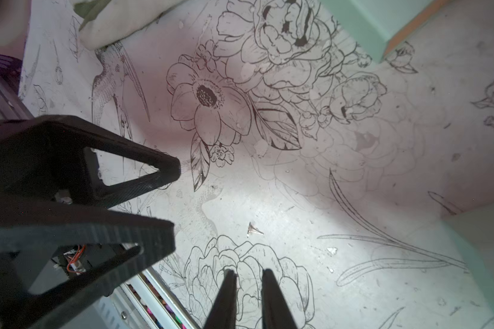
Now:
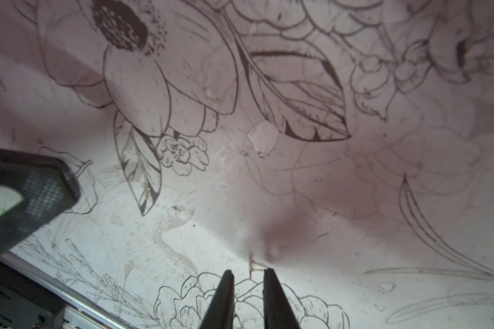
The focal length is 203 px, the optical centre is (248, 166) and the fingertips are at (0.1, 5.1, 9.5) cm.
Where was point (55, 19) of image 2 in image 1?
[181, 93]
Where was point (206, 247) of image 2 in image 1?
[225, 215]
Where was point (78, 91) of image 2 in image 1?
[181, 123]
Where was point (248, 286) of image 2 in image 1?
[247, 247]
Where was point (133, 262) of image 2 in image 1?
[181, 225]
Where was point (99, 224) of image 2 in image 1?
[169, 197]
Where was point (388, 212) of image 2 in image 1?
[325, 193]
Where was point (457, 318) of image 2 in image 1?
[383, 282]
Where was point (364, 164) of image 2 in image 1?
[309, 163]
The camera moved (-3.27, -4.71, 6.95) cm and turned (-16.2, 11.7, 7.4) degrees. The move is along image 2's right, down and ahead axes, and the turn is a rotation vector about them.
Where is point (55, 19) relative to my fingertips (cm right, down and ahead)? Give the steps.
In image 1: (181, 93)
Lens distortion: small, but non-square pixels can throw off triangulation
Depth ≈ 7.9 cm
Right of the camera ≈ -7.6 cm
Down from the camera ≈ -5.4 cm
From the fingertips = (right, down, depth) - fingertips = (-7.6, -5.4, 7.9) - (0.1, 5.1, 9.5) = (-7.7, -10.5, -1.6) cm
Between the fingers? no
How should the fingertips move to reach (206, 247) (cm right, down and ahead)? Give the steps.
In image 1: (225, 215)
Lens distortion: small
With the camera's turn undone = (225, 215) rotated by (16.2, -11.7, -7.4) degrees = (186, 163)
Shift in y = 163 - 247 = -84 px
Pixels from centre = 163 - 166 = -3 px
Depth = (focal length · move down - pixels from centre · move ahead) / shift = (203 · (-4.71) - (-3) · 6.95) / (-84) = (-956.13 - (-20.85)) / (-84) = -935.28 / (-84) = 11.1 cm
Right of the camera ≈ -2.3 cm
Down from the camera ≈ 4.2 cm
From the fingertips = (right, down, depth) - fingertips = (-2.3, 4.2, 11.1) - (0.1, 5.1, 9.5) = (-2.4, -0.9, 1.6) cm
Between the fingers? no
